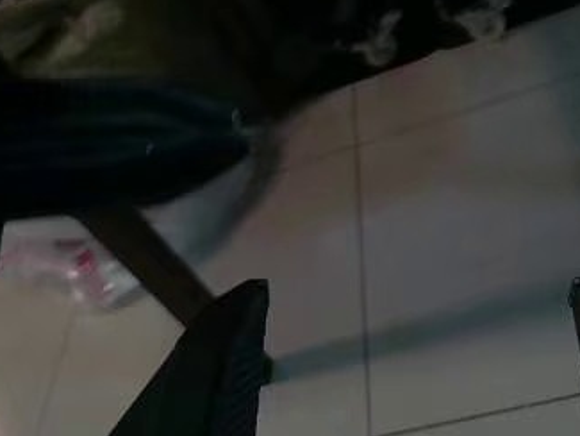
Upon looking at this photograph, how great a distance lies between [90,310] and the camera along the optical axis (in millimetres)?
1244

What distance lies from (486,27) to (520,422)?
2.293 feet

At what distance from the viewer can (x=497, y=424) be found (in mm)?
787

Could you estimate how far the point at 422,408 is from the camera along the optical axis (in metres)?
0.840

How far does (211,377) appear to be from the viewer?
84 millimetres

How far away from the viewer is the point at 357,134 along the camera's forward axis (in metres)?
1.229

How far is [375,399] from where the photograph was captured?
0.877 m

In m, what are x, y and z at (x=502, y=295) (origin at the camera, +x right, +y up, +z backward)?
(0.264, -0.096, -0.884)

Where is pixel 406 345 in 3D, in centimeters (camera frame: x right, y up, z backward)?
(14.7, -16.0, -90.5)

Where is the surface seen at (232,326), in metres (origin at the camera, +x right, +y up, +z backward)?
(-0.007, -0.014, -0.096)

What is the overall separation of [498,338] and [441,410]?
10.9 centimetres

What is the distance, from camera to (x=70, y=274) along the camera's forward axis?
1185mm

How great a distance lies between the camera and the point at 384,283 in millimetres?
986

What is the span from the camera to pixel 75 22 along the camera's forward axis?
44.12 inches

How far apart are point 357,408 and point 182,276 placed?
267 millimetres
